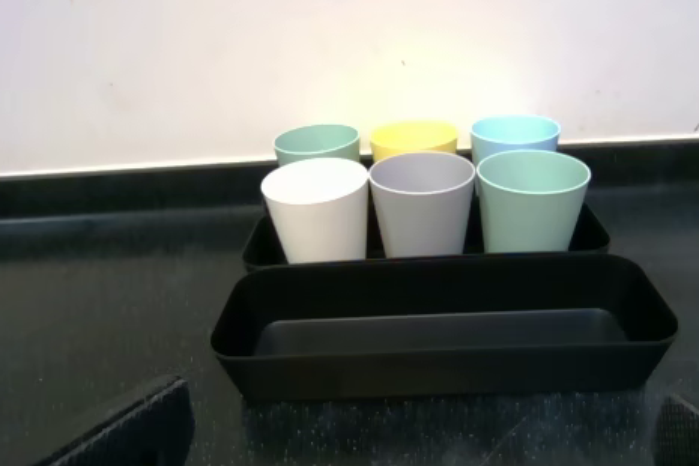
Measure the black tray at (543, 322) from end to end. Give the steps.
Actual size: about 26.1 cm
Edges: (213, 333), (675, 318)
Size in pixels = sqrt((675 - 213)^2 + (333 - 318)^2) = 462 px
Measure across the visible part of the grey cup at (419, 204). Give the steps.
Actual size: about 6.7 cm
Edges: (375, 204), (469, 204)
Size in pixels = 469 - 375 = 94 px
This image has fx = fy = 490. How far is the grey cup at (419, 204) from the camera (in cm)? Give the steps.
Depth = focal length * actual size / size in pixels = 490 * 6.7 / 94 = 34.9 cm
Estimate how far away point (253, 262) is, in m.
0.37
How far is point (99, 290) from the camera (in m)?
0.41
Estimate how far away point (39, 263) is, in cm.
45.3
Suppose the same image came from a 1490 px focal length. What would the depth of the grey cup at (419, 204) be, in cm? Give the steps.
Depth = focal length * actual size / size in pixels = 1490 * 6.7 / 94 = 106.2 cm
